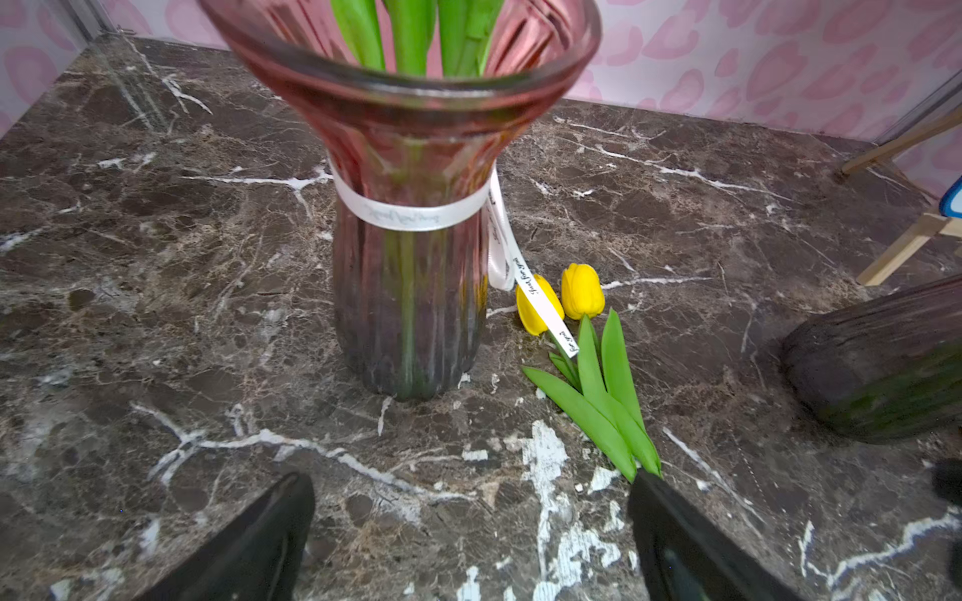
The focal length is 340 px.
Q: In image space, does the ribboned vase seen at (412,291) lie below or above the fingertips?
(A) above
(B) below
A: A
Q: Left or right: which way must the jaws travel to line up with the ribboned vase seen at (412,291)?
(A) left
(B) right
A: A
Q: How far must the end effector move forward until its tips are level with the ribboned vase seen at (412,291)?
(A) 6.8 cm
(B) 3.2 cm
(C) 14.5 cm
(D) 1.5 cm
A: A
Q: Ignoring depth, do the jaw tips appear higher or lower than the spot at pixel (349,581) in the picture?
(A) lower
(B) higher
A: B
